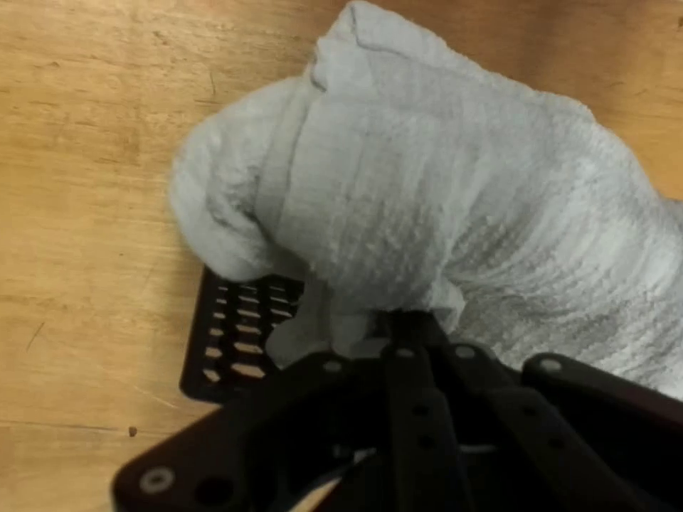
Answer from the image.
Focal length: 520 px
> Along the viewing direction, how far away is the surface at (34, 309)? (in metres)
Approx. 0.268 m.
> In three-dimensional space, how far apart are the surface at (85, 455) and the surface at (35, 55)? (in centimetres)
Approx. 21.6 cm.
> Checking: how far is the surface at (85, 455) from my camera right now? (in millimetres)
Approx. 289 mm.
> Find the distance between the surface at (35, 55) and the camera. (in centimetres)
Approx. 24.3 cm.
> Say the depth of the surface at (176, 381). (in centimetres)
Approx. 29.0 cm.
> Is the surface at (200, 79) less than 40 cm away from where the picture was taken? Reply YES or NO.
YES.
